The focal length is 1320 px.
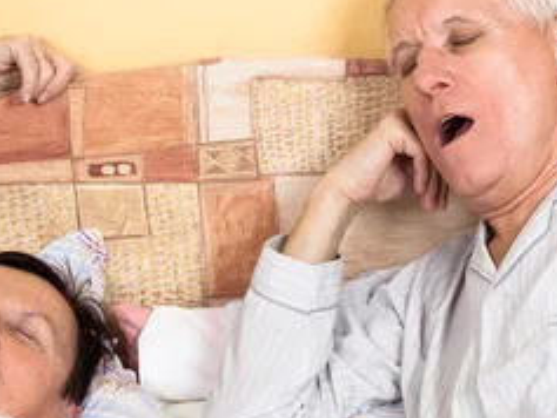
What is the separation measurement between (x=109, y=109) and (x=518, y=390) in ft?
2.47

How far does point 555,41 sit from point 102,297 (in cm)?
75

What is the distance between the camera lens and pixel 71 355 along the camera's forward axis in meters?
1.76

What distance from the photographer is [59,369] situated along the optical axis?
1.73 metres

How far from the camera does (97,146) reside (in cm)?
194

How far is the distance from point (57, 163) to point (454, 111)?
24.5 inches

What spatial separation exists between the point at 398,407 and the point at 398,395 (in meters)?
0.02

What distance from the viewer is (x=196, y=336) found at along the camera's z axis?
6.14ft

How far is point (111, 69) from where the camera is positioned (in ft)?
6.66

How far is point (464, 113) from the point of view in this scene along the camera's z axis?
5.40 ft

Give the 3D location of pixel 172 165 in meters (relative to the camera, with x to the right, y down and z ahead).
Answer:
(-0.15, -0.06, 1.95)

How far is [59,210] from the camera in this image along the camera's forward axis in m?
1.95

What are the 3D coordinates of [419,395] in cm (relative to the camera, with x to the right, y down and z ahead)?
(19, 25, 173)

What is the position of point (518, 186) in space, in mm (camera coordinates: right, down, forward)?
(304, -28, 1670)

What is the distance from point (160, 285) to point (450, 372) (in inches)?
19.5

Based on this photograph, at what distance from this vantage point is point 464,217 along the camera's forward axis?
1948 mm

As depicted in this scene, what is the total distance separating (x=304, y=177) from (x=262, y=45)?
22 centimetres

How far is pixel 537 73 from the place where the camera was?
166cm
